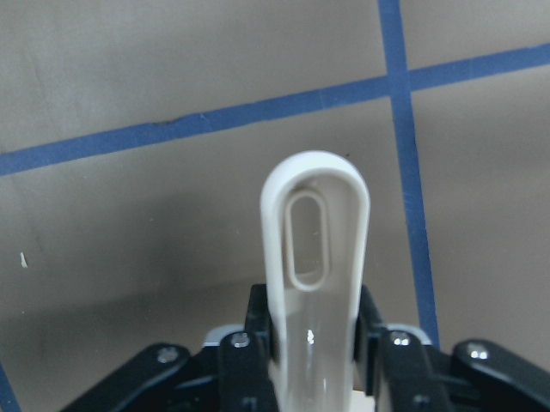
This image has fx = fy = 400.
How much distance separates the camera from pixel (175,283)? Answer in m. 0.209
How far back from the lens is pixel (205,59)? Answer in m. 0.184
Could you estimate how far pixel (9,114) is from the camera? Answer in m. 0.186
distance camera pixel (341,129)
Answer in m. 0.193
